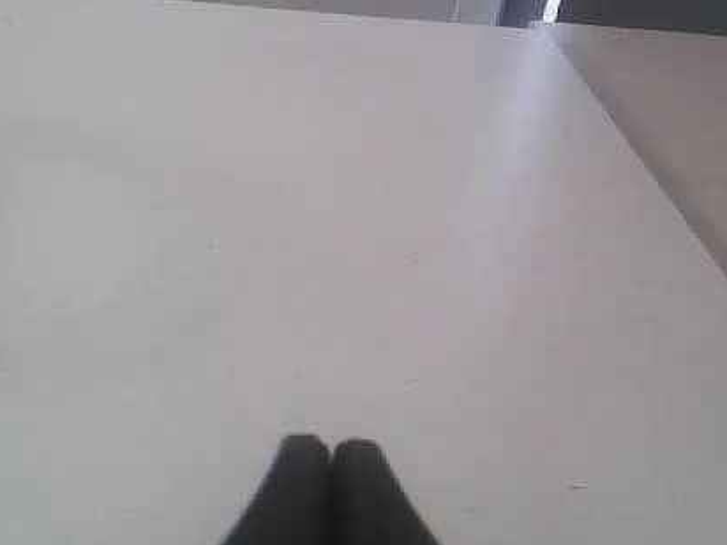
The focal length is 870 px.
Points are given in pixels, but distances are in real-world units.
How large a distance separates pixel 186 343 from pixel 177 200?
0.115 m

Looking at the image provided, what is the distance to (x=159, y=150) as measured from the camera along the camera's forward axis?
504 millimetres

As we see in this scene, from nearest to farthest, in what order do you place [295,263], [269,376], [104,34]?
[269,376] < [295,263] < [104,34]

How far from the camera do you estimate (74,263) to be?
16.22 inches

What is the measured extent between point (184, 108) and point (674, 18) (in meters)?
0.688

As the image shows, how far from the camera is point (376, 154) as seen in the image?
1.732ft

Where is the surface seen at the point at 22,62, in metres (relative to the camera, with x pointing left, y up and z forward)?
(0.229, 0.141, 0.578)

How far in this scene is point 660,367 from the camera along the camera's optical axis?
0.397 m

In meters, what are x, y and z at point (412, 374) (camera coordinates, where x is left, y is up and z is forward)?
(-0.021, -0.044, 0.374)

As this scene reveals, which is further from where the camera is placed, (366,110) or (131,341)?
(366,110)

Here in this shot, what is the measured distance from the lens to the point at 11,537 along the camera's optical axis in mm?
289

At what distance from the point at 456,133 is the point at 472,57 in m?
0.131

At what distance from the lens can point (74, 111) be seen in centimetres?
53.0

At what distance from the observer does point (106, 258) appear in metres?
0.417

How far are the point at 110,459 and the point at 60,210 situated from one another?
0.173m

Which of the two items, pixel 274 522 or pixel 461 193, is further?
pixel 461 193

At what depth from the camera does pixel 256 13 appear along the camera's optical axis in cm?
69.7

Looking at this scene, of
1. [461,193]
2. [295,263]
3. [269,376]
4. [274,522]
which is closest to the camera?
[274,522]

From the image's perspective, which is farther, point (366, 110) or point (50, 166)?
point (366, 110)

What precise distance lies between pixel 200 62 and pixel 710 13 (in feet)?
2.195

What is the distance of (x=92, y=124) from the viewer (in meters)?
0.520

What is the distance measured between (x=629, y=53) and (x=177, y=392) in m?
0.544

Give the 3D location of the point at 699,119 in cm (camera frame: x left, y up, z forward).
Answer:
(-24.5, 11.2, 64.8)
